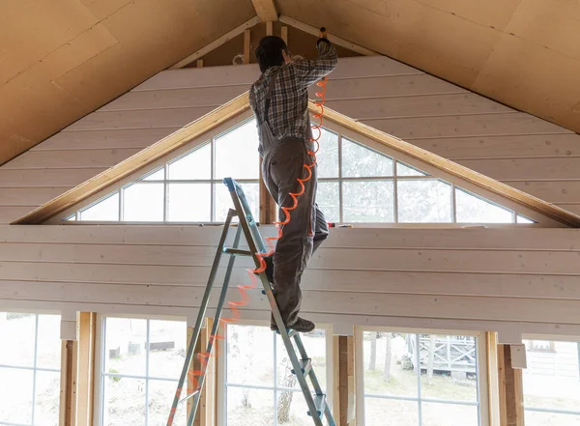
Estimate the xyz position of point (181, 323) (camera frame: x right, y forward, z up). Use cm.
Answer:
(-80, 281, -81)

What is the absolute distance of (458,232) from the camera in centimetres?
228

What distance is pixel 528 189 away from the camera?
6.83 ft

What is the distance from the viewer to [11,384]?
3004 mm

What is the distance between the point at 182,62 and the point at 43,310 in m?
2.01

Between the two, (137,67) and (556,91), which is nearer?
(556,91)

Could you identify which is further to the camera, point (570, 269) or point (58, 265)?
point (58, 265)

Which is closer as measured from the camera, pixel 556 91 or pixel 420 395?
pixel 556 91

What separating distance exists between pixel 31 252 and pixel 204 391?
1.57 meters

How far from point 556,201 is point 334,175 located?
1250 millimetres

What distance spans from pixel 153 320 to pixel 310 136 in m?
1.97

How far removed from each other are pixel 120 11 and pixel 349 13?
1189 millimetres

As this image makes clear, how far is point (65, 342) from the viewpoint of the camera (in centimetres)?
278

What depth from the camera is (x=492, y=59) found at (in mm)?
1842

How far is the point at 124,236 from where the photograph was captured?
264cm

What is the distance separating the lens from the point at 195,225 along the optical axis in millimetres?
2617

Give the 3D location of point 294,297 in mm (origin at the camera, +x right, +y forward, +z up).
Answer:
(18, 1563, -345)

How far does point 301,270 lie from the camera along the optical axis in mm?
1579

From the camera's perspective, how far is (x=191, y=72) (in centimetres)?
246

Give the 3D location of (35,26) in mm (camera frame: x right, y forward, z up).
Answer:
(-1190, 1779, 871)

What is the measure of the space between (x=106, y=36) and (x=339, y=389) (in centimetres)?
250
